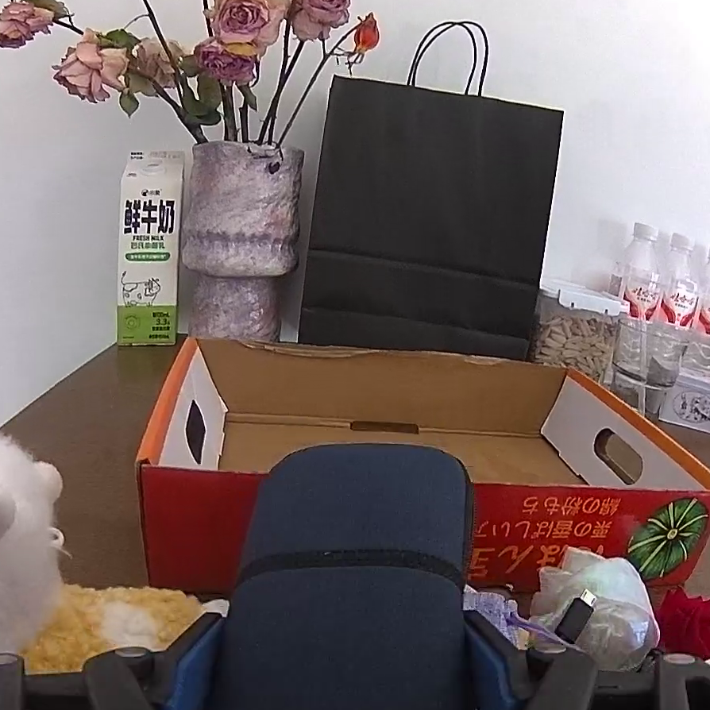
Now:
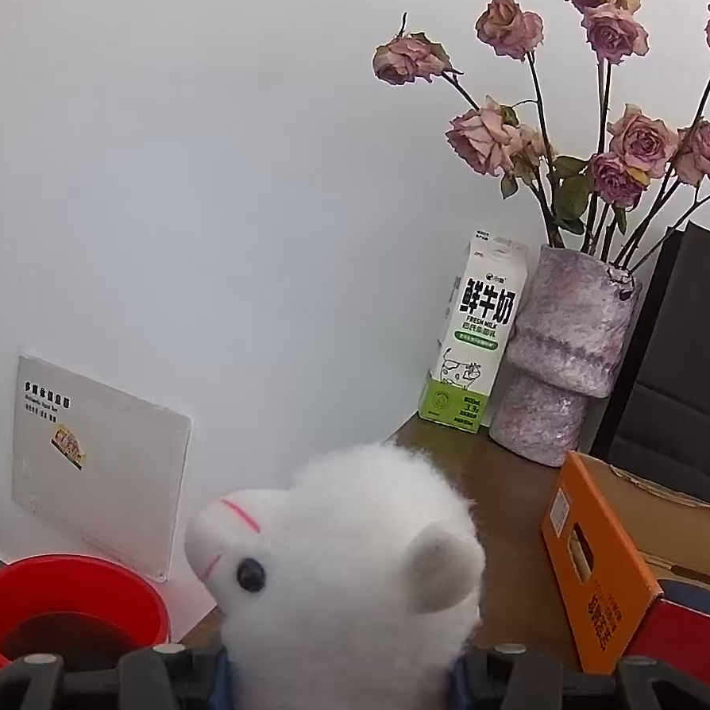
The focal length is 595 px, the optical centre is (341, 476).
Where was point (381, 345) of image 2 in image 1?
[86, 286]
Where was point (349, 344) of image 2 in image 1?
[58, 295]
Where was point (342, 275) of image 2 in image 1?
[37, 233]
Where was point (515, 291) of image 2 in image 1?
[173, 199]
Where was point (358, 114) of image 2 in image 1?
[23, 79]
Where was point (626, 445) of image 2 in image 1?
[316, 314]
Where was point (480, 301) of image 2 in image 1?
[141, 218]
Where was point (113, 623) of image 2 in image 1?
out of view
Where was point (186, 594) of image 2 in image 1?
hidden
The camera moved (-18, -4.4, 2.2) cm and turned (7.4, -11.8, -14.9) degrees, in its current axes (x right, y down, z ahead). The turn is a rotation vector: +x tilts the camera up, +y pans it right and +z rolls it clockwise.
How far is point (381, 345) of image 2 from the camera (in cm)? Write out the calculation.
Same point in image 1: (86, 286)
Lens distortion: too large to triangulate
Depth ≈ 79.1 cm
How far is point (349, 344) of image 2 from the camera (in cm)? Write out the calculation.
Same point in image 1: (58, 295)
Lens distortion: too large to triangulate
Depth ≈ 80.5 cm
